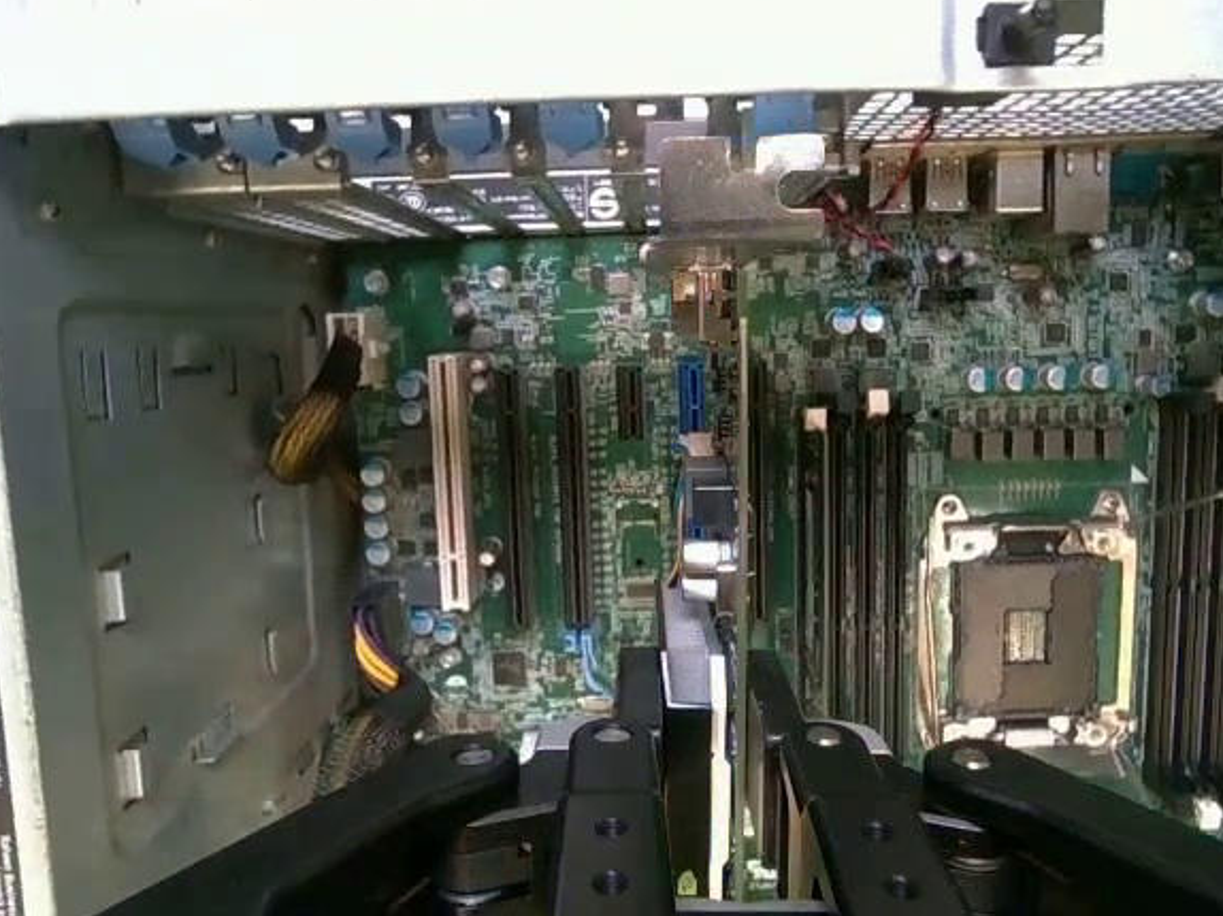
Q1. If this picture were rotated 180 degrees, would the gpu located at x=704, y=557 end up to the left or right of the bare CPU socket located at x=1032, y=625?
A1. right

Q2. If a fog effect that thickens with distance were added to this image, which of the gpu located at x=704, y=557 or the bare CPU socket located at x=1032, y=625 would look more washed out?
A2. the bare CPU socket

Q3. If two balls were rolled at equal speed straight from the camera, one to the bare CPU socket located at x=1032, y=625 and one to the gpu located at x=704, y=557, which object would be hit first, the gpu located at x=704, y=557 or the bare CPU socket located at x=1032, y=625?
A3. the gpu

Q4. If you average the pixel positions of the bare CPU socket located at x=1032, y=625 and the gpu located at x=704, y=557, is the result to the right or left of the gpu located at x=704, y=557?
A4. right

